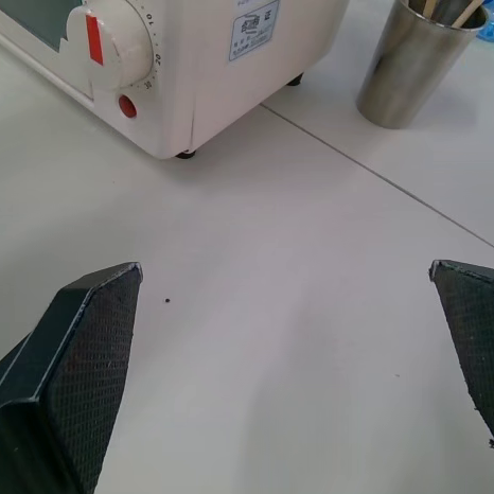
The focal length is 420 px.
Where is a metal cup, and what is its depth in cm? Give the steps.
Location: (418, 58)
Edges: (384, 29), (445, 75)
Apparent span = √((445 - 384)² + (75 - 29)²) = 76 px
Real span ≈ 5.5 cm
Distance = focal length · real span / apparent span = 420 · 5.5 / 76 = 30.4 cm
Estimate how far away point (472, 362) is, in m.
0.085
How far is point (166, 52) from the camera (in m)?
0.188
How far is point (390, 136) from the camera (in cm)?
33.2
